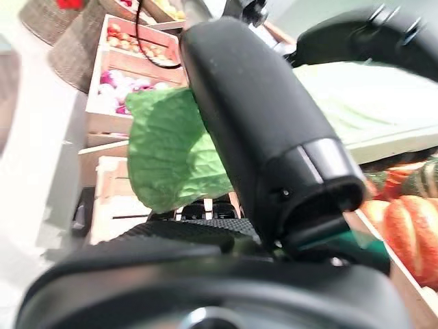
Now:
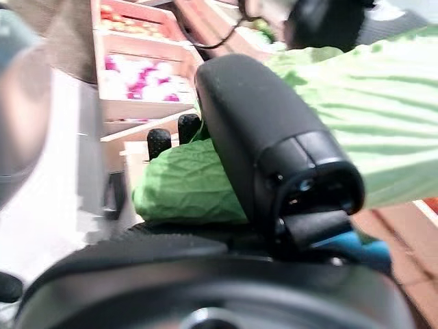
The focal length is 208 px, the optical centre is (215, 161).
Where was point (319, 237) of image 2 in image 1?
on the gripper
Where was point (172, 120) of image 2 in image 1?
hidden
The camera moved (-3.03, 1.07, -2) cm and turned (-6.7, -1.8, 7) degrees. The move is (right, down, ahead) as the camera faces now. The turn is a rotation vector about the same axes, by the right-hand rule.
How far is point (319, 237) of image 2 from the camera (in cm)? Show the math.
Match in image 1: it moves with the camera, so can't triangulate
Depth by eye ≈ 5.6 cm
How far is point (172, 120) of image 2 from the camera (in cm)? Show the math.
Match in image 1: hidden, so can't triangulate
Depth by eye ≈ 57.6 cm
